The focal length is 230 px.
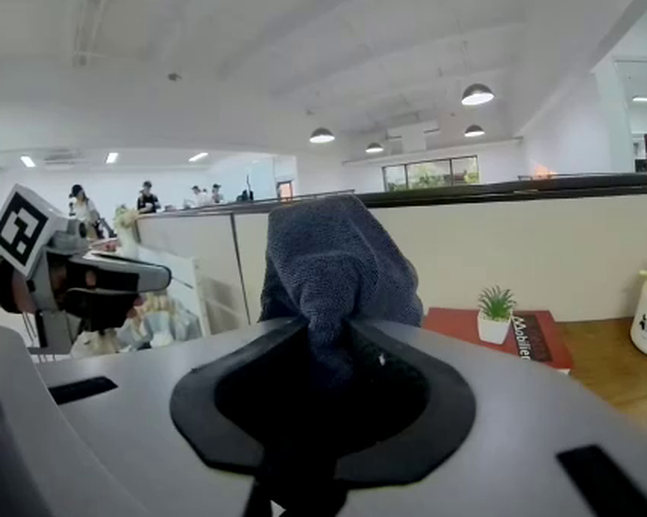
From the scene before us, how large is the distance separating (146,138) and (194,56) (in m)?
1.645

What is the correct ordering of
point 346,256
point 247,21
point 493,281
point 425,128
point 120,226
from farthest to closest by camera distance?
point 425,128 → point 247,21 → point 120,226 → point 493,281 → point 346,256

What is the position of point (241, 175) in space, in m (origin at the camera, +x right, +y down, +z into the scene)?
(-1.967, -1.916, 4.995)

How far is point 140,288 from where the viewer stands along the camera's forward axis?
0.660 ft

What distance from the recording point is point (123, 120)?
2.595 m

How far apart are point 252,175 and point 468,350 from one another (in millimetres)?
5694

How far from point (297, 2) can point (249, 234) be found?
3.277m

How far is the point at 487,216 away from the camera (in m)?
0.378

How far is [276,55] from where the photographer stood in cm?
282.5

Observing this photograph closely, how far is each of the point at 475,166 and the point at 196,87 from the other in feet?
20.768

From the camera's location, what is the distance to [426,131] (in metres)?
4.960

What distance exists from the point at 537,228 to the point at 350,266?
17.47 inches

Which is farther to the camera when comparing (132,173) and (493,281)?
(132,173)

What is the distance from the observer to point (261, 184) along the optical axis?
5.232 m

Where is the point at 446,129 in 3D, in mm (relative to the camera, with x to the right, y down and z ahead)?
(3134, -3118, 4695)

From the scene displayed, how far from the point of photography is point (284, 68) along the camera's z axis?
10.569ft

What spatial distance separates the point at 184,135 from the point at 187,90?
2.781 ft

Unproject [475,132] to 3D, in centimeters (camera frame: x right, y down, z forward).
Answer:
(366.4, -283.6, 426.7)

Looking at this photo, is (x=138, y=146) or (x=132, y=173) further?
(x=132, y=173)

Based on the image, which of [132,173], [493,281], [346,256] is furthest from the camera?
[132,173]

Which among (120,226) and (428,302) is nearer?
(428,302)

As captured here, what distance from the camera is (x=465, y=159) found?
184.21 inches

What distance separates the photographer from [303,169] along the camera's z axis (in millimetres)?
5406
